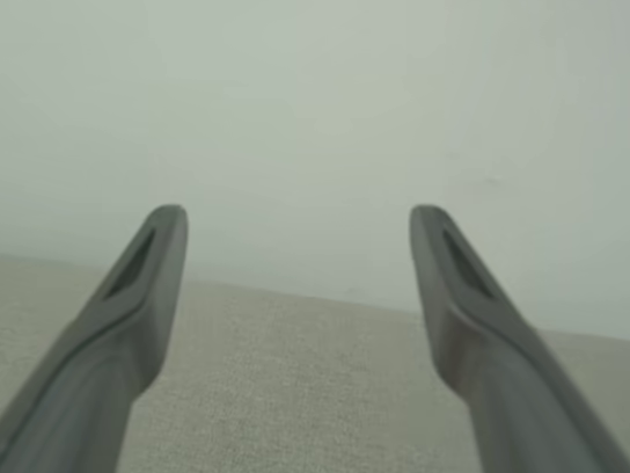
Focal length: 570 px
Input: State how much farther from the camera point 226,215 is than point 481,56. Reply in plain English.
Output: The camera's distance to point 226,215 is greater than its distance to point 481,56 by 10.7 centimeters.
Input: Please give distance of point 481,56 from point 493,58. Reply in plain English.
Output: Between point 481,56 and point 493,58, the distance is 1.3 centimeters.
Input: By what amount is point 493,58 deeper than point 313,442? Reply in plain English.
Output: The distance from the camera to point 493,58 exceeds that to point 313,442 by 24.5 centimeters.
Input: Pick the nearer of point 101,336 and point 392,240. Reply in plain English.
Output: Looking at point 101,336 and point 392,240, the camera sits closer to point 101,336.
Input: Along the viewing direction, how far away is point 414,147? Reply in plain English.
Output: Point 414,147 is at a depth of 62.7 centimeters.
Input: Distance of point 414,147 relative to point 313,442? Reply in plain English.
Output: Point 313,442 and point 414,147 sit about 37.9 centimeters from each other.
